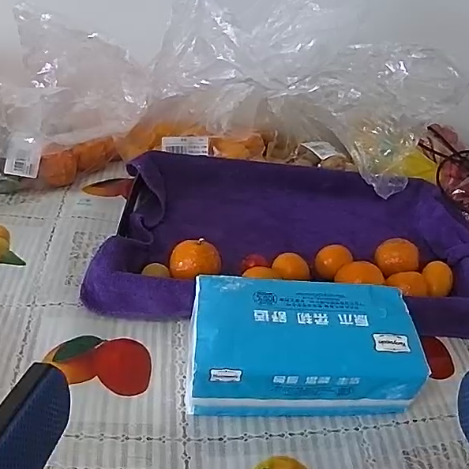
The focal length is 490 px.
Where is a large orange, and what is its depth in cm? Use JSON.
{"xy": [191, 258], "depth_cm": 38.4}
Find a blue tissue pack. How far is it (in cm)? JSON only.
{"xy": [270, 344], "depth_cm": 29.5}
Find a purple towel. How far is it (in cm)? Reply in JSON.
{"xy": [239, 205], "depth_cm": 51.6}
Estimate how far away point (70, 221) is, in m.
0.457
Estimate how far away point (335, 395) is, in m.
0.302
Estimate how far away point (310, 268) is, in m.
0.448
